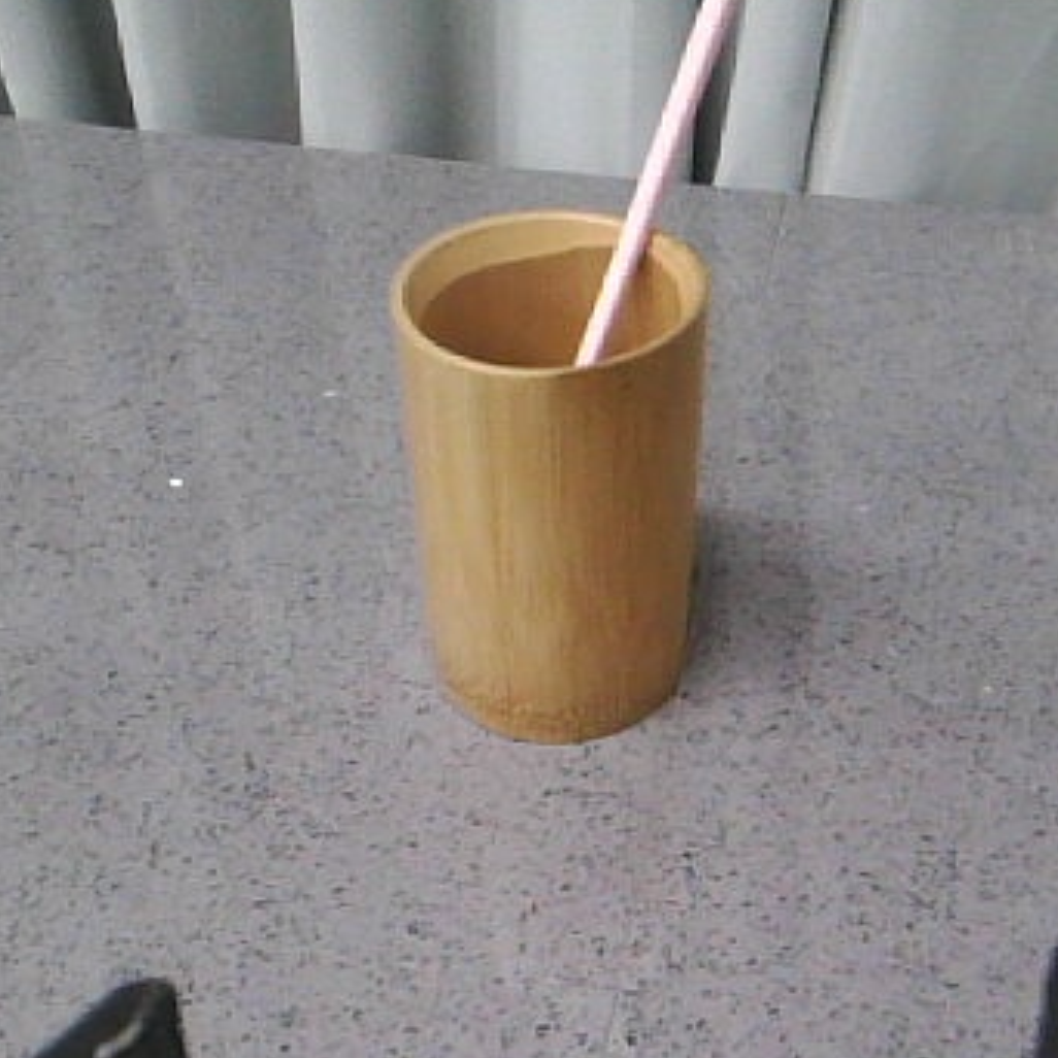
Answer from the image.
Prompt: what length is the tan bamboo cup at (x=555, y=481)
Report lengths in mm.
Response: About 148 millimeters, I think.

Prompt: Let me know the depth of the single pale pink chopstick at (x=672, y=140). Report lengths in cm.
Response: The camera is 39.9 centimeters from the single pale pink chopstick at (x=672, y=140).

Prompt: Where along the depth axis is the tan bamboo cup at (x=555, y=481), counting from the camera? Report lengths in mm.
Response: About 376 millimeters from the camera.

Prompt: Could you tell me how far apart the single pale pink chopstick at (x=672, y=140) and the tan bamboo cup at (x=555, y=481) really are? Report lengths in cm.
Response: Somewhere around 9.9 centimeters.

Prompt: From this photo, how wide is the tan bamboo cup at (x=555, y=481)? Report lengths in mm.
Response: Looks like 74 millimeters.

